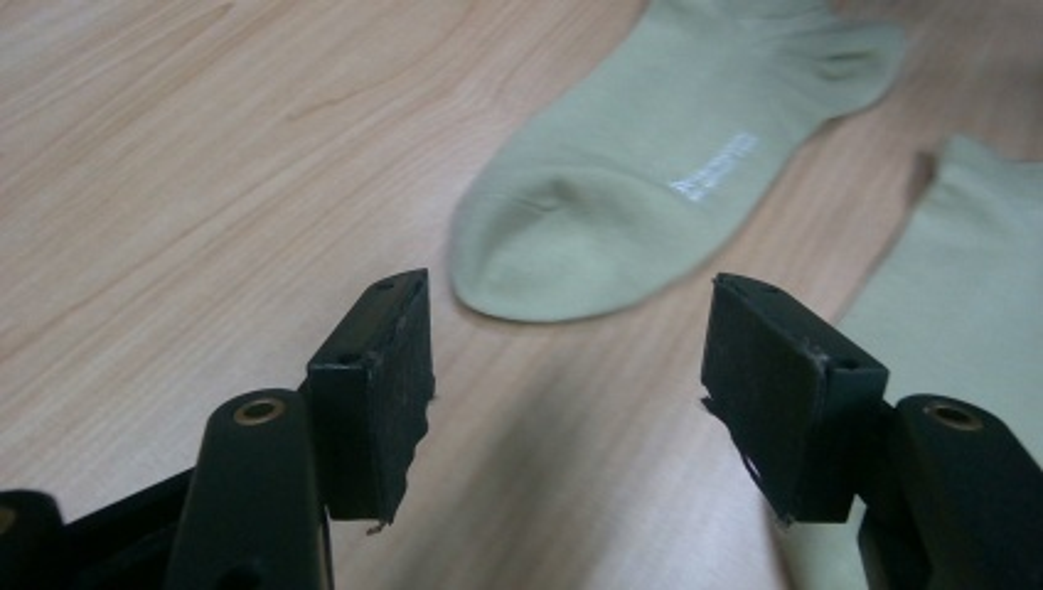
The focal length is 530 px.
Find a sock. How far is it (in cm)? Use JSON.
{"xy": [618, 190], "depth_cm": 17.7}
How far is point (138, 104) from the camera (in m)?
0.181
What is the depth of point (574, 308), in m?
0.160
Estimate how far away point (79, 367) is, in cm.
14.4
